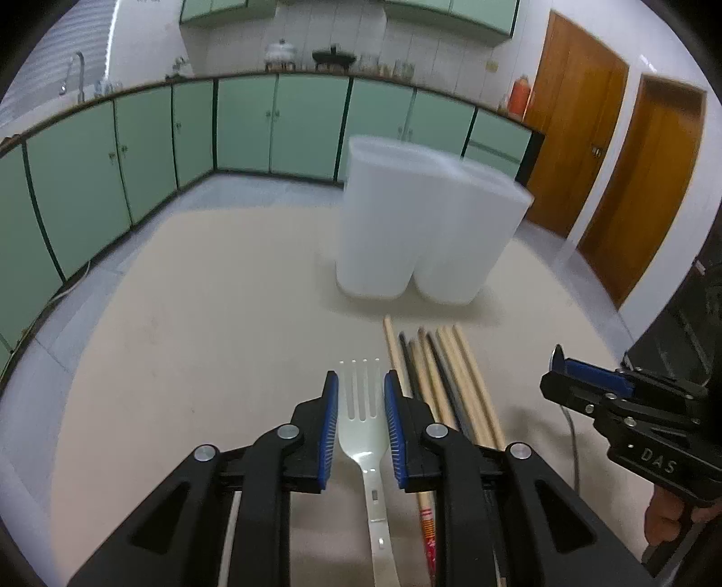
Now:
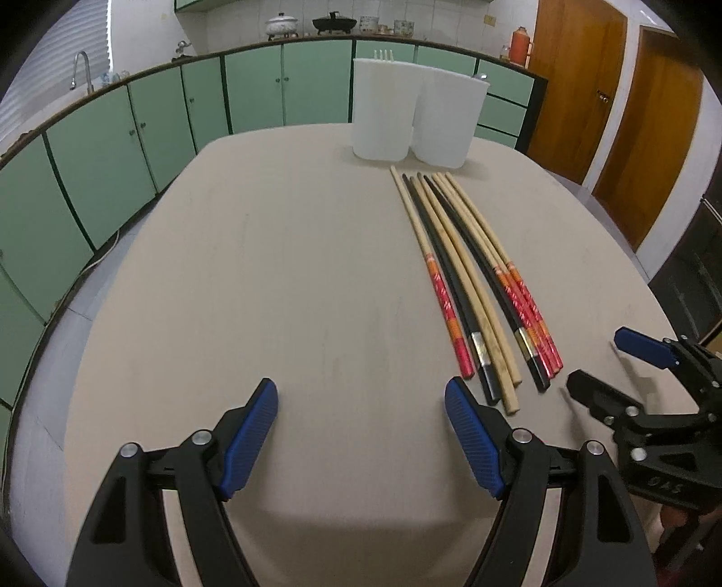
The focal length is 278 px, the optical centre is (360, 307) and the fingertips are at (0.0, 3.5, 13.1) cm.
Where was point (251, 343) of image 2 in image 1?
out of view
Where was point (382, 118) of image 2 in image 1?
[382, 244]
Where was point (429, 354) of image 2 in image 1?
out of view
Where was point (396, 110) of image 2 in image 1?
[404, 234]
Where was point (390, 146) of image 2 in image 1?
[387, 280]
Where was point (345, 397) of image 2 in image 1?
out of view
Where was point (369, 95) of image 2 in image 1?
[369, 209]
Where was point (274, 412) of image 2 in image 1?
out of view
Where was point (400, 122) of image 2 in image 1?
[405, 250]
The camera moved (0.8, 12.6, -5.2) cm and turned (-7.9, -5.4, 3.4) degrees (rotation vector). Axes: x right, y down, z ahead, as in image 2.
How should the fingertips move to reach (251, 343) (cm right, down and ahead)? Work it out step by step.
Match in image 1: out of view, so can't triangulate
Depth ~ 14.0 cm
Right of the camera ~ -5.9 cm
Down from the camera ~ 1.9 cm
Offset = (right, down, depth) - fingertips = (-5.9, 1.9, 14.0) - (0.0, 3.5, 13.1) = (-5.9, -1.6, 0.9) cm
Between the fingers? no
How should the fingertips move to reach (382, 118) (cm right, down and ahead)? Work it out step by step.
Match in image 1: (382, 244)
Lens distortion: too large to triangulate
Depth ~ 24.6 cm
Right of the camera ~ 2.3 cm
Down from the camera ~ -20.1 cm
Offset = (right, down, depth) - fingertips = (2.3, -20.1, 24.6) - (0.0, 3.5, 13.1) = (2.3, -23.6, 11.5) cm
Between the fingers? no
